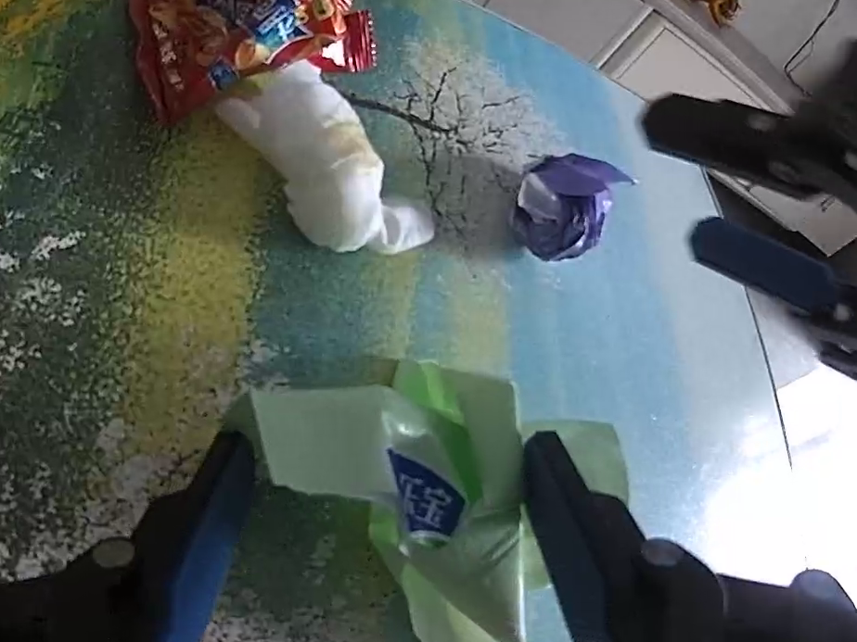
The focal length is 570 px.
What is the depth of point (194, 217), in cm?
15.4
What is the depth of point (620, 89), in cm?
33.5
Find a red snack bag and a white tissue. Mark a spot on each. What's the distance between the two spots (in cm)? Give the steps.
Red snack bag: at (265, 5), depth: about 15.2 cm
White tissue: at (296, 118), depth: about 15.0 cm
Difference across the image: about 3.9 cm
Depth difference = 15.2 - 15.0 = 0.2 cm
Total distance = sqrt(difference across the image^2 + depth difference^2) = sqrt(3.9^2 + 0.2^2) = 3.9 cm
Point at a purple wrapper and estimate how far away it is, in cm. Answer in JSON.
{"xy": [564, 197], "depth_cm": 18.1}
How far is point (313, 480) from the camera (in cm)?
10.2
